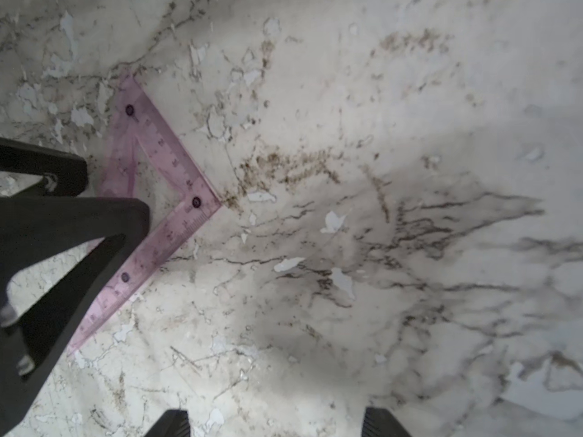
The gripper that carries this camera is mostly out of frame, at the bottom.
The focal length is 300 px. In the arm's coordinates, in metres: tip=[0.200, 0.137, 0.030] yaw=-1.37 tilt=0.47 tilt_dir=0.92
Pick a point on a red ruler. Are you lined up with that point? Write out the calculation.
Red ruler: at (140, 128)
Where the gripper would land: (291, 385)
Error right in the image ≈ -0.064 m
Error up in the image ≈ 0.096 m
Image right, in the arm's axes = (cos(yaw), sin(yaw)) = (cos(-1.37), sin(-1.37)) = (0.199, -0.980)
Image up, in the arm's axes = (-sin(yaw), cos(yaw)) = (0.980, 0.199)
Move = error right × image right + error up × image up = -0.064 × (0.199, -0.980) + 0.096 × (0.980, 0.199) = (0.081, 0.082) m
Goal = tip + move = (0.200, 0.137) + (0.081, 0.082) = (0.281, 0.219) m
Length of the move = √(0.081² + 0.082²) = 0.115 m
Lined up (within 0.02 m)? 0.115 ≥ 0.02, so no
